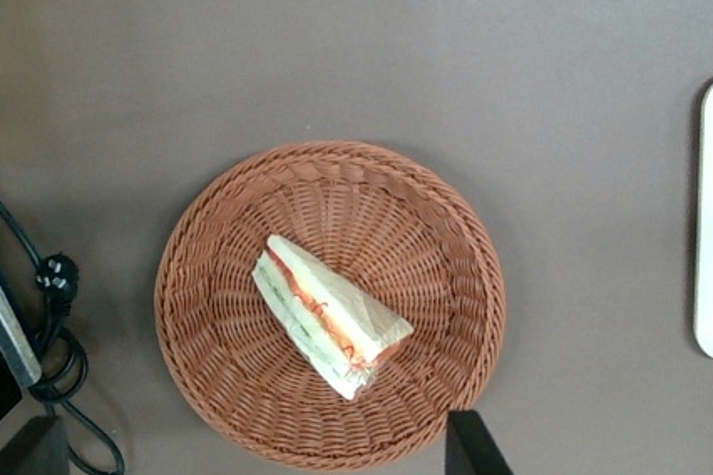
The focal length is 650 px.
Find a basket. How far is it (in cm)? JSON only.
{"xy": [221, 360], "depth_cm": 58.9}
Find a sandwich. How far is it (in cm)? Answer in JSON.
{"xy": [330, 315], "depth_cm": 49.6}
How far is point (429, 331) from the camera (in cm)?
58.6
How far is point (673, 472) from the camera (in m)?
0.627
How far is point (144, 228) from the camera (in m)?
0.585
